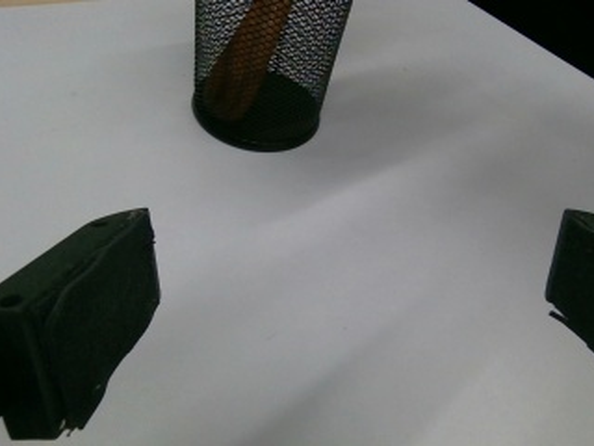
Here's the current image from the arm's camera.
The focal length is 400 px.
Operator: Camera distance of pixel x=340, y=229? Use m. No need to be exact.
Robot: 0.22 metres
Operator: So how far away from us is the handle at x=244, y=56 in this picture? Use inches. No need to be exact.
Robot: 8 inches
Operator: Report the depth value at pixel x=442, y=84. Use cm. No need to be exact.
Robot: 34 centimetres
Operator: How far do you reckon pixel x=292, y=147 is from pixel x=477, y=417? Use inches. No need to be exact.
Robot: 7 inches
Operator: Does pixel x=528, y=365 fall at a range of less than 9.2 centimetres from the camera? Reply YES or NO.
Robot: NO
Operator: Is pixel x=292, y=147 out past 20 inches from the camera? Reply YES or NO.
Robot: NO
